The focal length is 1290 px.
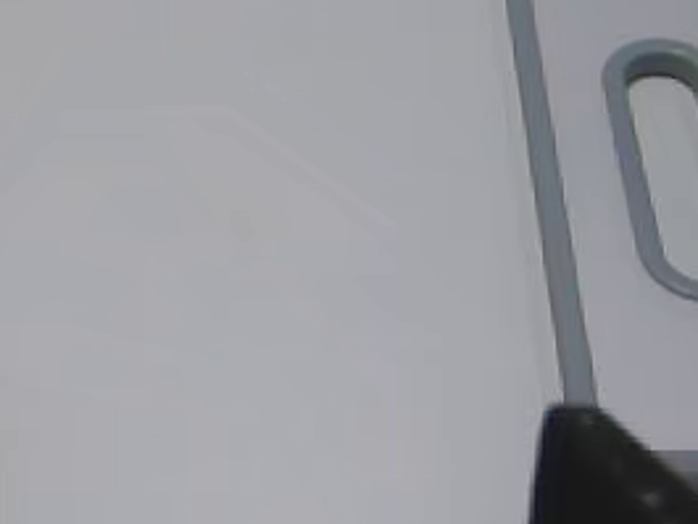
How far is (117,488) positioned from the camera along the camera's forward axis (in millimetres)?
372

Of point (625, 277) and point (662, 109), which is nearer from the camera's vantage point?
point (625, 277)

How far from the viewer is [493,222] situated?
0.423 m

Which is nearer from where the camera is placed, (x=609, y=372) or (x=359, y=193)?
(x=609, y=372)

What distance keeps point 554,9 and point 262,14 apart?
0.357 ft

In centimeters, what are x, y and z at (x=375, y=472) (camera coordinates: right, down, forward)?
(0.7, 5.9, 37.3)

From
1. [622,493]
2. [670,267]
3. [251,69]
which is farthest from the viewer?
[251,69]

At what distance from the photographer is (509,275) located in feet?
1.350

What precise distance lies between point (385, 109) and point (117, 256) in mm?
109

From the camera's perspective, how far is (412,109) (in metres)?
0.455

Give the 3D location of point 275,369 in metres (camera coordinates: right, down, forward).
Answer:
(-0.022, 0.033, 0.394)

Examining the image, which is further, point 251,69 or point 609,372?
point 251,69

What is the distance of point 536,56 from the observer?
1.518ft

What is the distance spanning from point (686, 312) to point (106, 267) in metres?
0.180

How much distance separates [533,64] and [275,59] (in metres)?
0.093

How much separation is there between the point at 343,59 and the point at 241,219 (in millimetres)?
82

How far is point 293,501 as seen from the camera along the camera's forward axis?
0.368 metres

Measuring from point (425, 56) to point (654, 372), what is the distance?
148 millimetres

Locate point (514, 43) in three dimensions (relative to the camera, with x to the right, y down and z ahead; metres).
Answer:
(0.060, -0.079, 0.468)

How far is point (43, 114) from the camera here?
461 mm

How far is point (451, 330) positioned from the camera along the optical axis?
40.0cm

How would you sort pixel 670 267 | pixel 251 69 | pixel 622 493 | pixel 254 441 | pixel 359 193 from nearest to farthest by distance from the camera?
pixel 622 493 → pixel 254 441 → pixel 670 267 → pixel 359 193 → pixel 251 69

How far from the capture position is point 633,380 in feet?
1.260
